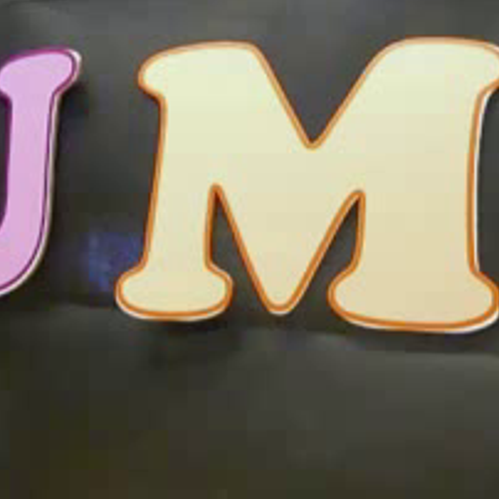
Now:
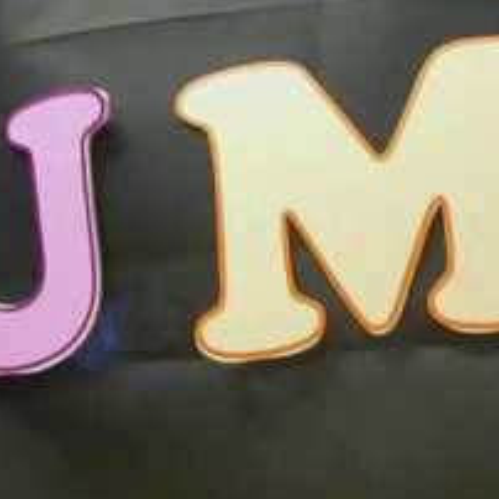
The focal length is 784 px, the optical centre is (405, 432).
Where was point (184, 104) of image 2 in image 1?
[147, 73]
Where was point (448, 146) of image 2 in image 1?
[378, 142]
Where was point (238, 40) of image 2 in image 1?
[214, 18]
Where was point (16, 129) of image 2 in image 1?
[3, 78]
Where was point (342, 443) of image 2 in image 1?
[234, 412]
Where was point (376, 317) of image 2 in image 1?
[278, 297]
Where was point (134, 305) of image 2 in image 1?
[75, 252]
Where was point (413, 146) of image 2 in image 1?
[345, 138]
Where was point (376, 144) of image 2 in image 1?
[310, 131]
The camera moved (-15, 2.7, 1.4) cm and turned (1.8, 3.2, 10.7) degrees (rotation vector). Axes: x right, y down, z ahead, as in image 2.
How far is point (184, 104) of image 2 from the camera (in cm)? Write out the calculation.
In image 1: (147, 73)
Lens distortion: too large to triangulate
Estimated depth ≈ 66.9 cm
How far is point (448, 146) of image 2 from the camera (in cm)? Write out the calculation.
In image 1: (378, 142)
Lens distortion: too large to triangulate
Estimated depth ≈ 65.2 cm
